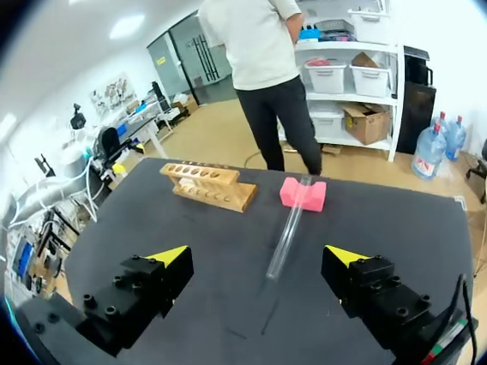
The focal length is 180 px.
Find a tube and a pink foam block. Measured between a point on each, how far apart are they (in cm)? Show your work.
Tube: pixel (283, 248), depth ≈ 29.3 cm
Pink foam block: pixel (315, 193), depth ≈ 31.3 cm
Difference in the image plane ≈ 11.0 cm
Depth difference = 31.3 - 29.3 = 2.0 cm
Straight-line distance = sqrt(difference in the image plane^2 + depth difference^2) = sqrt(11.0^2 + 2.0^2) = 11.2 cm
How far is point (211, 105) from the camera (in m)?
3.689
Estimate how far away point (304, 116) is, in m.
0.827
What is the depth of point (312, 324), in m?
0.192
